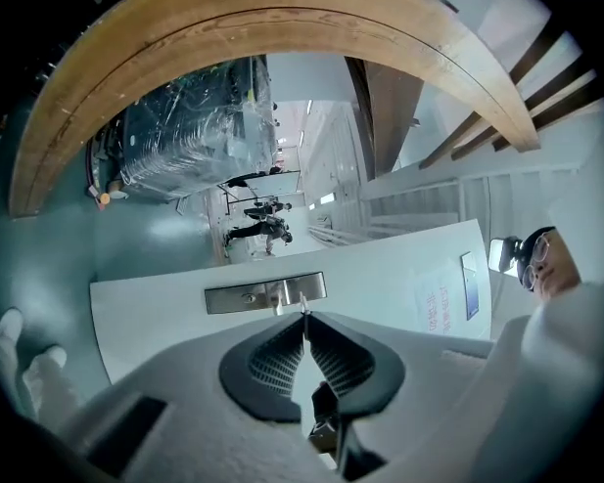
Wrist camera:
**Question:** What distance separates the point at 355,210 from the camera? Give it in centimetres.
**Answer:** approximately 214.3 centimetres

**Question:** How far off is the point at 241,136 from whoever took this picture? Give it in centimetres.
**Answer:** approximately 52.3 centimetres

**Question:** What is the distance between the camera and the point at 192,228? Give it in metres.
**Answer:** approximately 1.557 metres

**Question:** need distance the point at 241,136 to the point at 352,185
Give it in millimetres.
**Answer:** approximately 1947 millimetres

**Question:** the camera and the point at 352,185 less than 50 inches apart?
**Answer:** no

